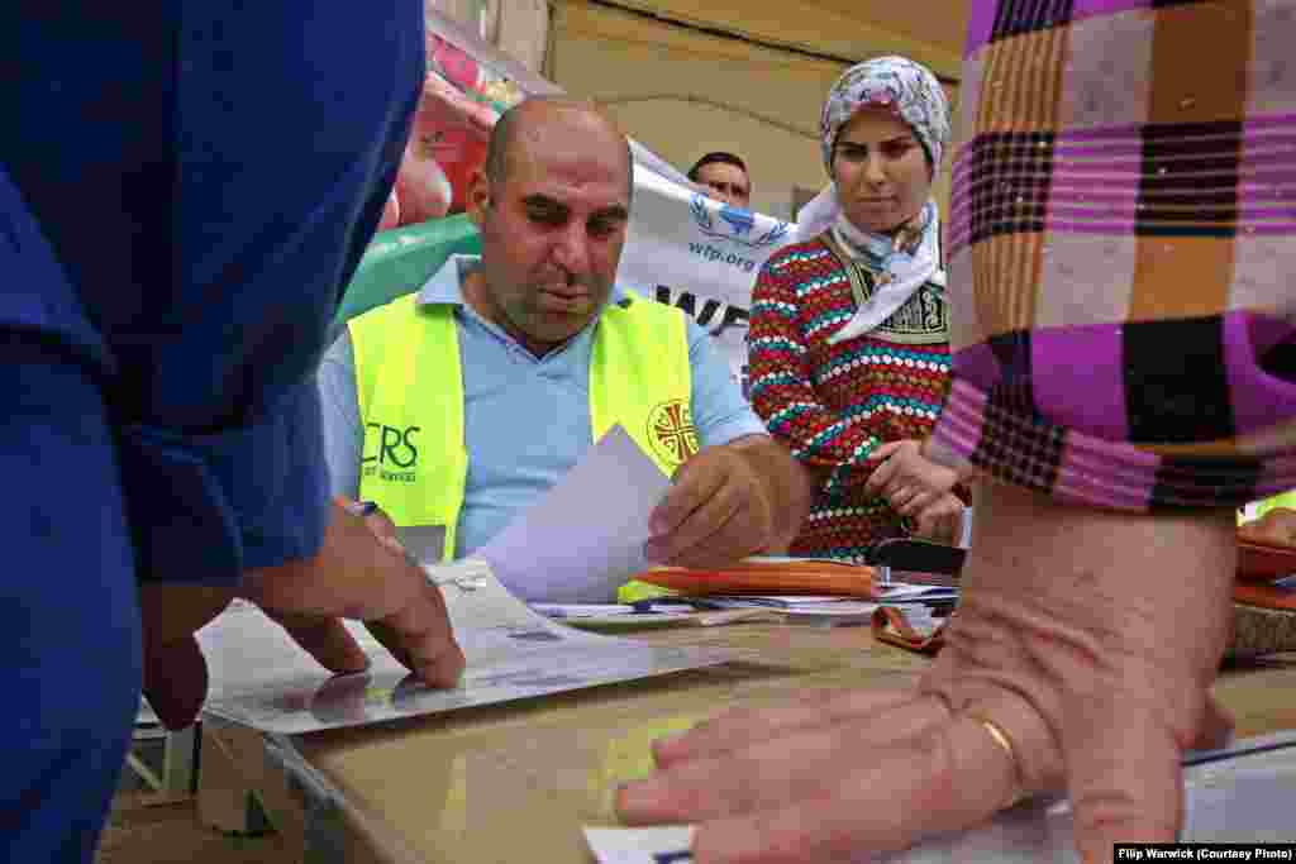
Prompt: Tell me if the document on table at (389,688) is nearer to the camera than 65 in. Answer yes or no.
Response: Yes.

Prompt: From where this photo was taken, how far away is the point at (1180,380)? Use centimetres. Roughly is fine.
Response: 76 cm, roughly.

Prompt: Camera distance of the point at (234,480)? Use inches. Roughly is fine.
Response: It's 29 in away.

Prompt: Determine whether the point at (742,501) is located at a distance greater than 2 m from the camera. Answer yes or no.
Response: No.

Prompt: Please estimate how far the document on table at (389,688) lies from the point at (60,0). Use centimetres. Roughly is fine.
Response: Best guess: 41 cm.

